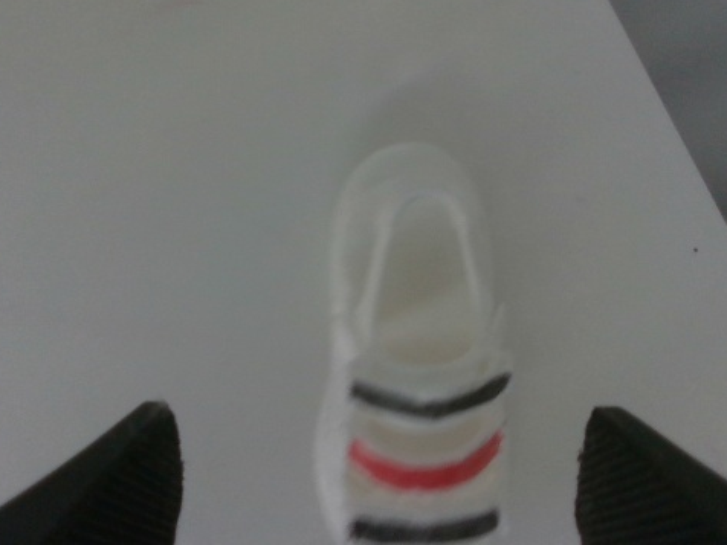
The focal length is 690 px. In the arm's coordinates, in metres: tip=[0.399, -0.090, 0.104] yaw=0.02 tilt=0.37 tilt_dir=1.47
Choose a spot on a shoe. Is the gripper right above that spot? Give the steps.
Shoe: at (410, 451)
Spot straight below the gripper: (356, 403)
Offset right in the picture ≈ 0.014 m
Offset up in the picture ≈ -0.012 m
Picture right, in the arm's axes = (cos(yaw), sin(yaw)) = (cos(0.02), sin(0.02)) = (1.000, 0.020)
Picture up, in the arm's axes = (-sin(yaw), cos(yaw)) = (-0.020, 1.000)
Move = offset right × picture right + offset up × picture up = 0.014 × (1.000, 0.020) + (-0.012) × (-0.020, 1.000) = (0.014, -0.012) m
Goal = tip + move = (0.399, -0.090) + (0.014, -0.012) = (0.413, -0.102) m
Distance to move = √(0.014² + (-0.012)²) = 0.018 m
Lined up (within 0.02 m)? 0.018 < 0.02, so yes
